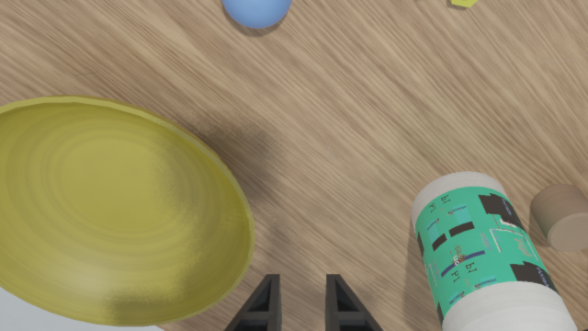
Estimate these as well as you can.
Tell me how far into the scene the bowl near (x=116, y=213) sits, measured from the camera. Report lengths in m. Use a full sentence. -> The bowl near (x=116, y=213) appears at a camera distance of 0.339 m.
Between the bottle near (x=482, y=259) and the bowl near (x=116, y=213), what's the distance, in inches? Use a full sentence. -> The real-world distance between the bottle near (x=482, y=259) and the bowl near (x=116, y=213) is approximately 9.0 in.
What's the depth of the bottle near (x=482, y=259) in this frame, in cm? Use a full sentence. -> In this image, the depth of the bottle near (x=482, y=259) is roughly 26.6 cm.
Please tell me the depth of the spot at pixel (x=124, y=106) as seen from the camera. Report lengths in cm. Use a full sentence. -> The depth of the spot at pixel (x=124, y=106) is 24.4 cm.
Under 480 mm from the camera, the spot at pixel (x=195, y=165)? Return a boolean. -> True
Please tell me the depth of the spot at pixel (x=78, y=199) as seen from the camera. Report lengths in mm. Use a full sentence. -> From the viewpoint of this photo, the spot at pixel (x=78, y=199) is 332 mm away.
